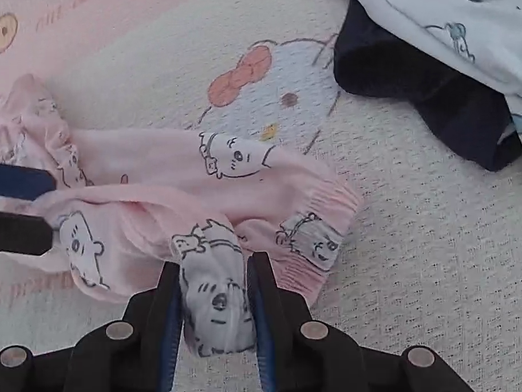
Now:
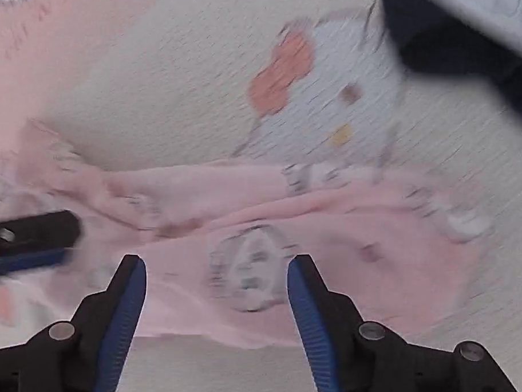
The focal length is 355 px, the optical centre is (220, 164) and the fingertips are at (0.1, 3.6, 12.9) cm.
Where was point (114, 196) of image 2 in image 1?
[63, 142]
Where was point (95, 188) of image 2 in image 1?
[53, 134]
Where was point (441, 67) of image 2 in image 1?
[373, 85]
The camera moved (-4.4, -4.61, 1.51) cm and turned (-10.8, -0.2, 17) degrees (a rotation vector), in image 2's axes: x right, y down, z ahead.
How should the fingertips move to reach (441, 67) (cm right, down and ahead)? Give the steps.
Match in image 1: (373, 85)
Lens distortion: large, but it has little effect on this depth
Corrected for the turn = (373, 85) rotated by (10.8, 0.2, -17) degrees = (344, -35)
Shift in y = -35 - 67 = -102 px
Pixels from centre = -35 - 164 = -199 px
Depth = (focal length · move down - pixels from centre · move ahead) / shift = (355 · (-4.61) - (-199) · 1.51) / (-102) = (-1636.55 - (-300.49)) / (-102) = -1336.06 / (-102) = 13.1 cm
Right of the camera ≈ 9.8 cm
Down from the camera ≈ -4.3 cm
Offset = (right, down, depth) - fingertips = (9.8, -4.3, 13.1) - (0.1, 3.6, 12.9) = (9.7, -7.9, 0.2) cm
Between the fingers? no
